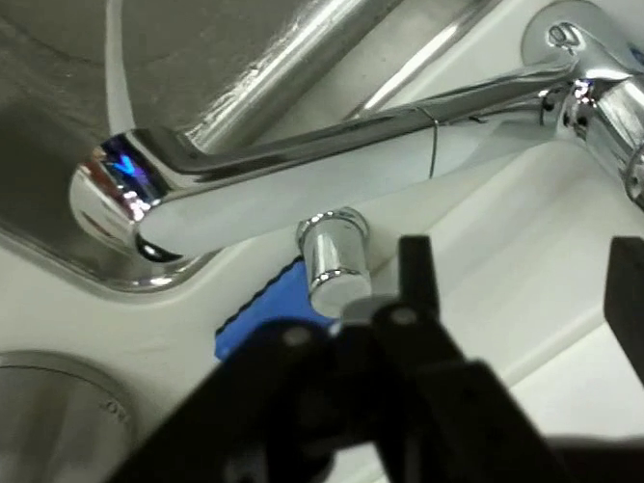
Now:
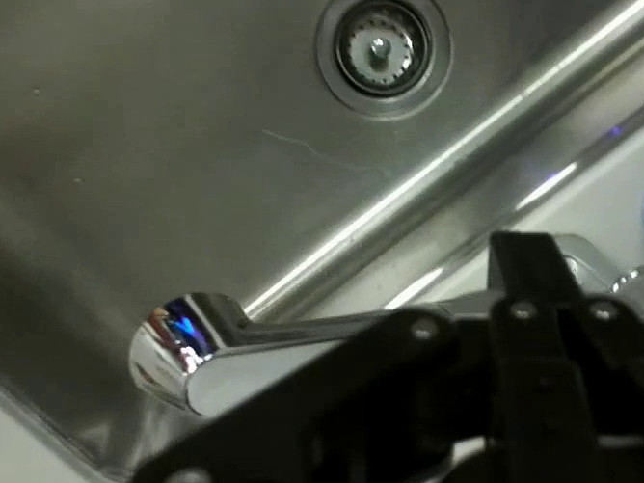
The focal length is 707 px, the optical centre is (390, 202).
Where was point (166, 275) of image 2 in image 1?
[136, 81]
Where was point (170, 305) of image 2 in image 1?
[108, 142]
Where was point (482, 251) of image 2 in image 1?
[473, 26]
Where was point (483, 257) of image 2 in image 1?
[474, 35]
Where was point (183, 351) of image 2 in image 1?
[127, 197]
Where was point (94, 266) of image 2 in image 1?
[57, 79]
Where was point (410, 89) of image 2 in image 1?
out of view
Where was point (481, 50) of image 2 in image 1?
out of view
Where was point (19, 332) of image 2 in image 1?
out of view
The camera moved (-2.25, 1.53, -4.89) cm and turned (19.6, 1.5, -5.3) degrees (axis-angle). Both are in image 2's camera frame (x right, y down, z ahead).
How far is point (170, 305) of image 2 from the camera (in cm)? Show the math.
Match in image 1: (108, 142)
Lens distortion: small
With the camera's turn undone = (108, 142) rotated by (-19.6, -1.5, 5.3) degrees = (75, 360)
Shift in x = 75 - 170 = -95 px
Pixels from centre = 75 - 390 = -315 px
Depth = (focal length * move right - pixels from centre * move ahead) / shift = (707 * (-2.25) - (-315) * (-4.89)) / (-95) = (-1590.75 - 1540.35) / (-95) = -3131.1 / (-95) = 33.0 cm
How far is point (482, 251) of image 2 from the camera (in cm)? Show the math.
Match in image 1: (473, 26)
Lens distortion: small
With the camera's turn undone = (473, 26) rotated by (-19.6, -1.5, 5.3) degrees = (457, 279)
Shift in y = 279 - 251 = 28 px
Pixels from centre = 279 - 202 = 77 px
Depth = (focal length * move down - pixels from centre * move ahead) / shift = (707 * 1.53 - 77 * (-4.89)) / 28 = (1081.71 - (-376.53)) / 28 = 1458.24 / 28 = 52.1 cm
